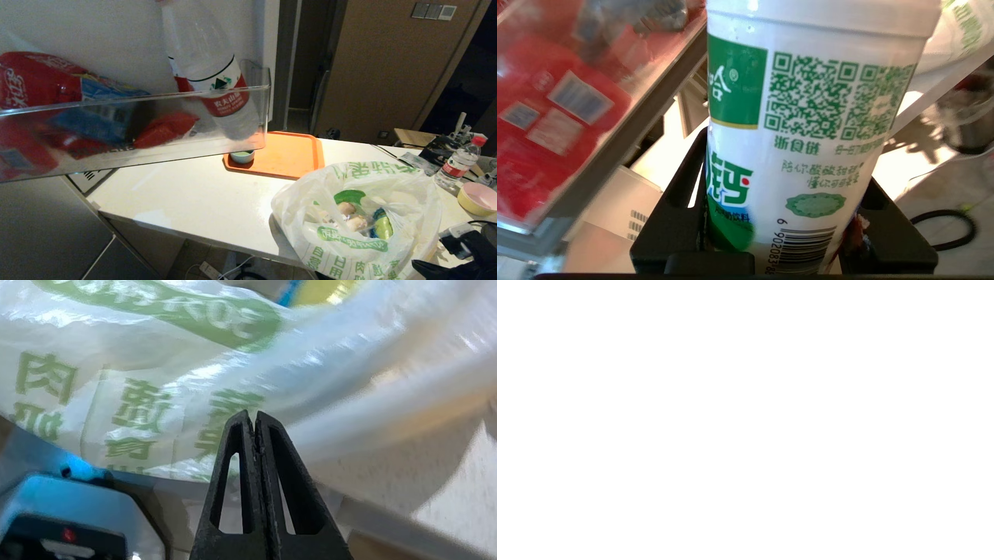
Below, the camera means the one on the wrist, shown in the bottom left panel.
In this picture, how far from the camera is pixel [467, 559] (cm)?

28.6 cm

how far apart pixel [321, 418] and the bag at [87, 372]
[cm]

11.5 cm

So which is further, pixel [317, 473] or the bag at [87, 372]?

pixel [317, 473]

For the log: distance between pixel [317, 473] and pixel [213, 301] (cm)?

14.9 cm

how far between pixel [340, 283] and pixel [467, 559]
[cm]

23.2 cm

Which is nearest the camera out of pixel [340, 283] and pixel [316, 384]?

pixel [316, 384]

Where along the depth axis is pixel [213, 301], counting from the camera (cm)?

18.7 cm

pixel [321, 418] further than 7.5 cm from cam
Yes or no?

yes

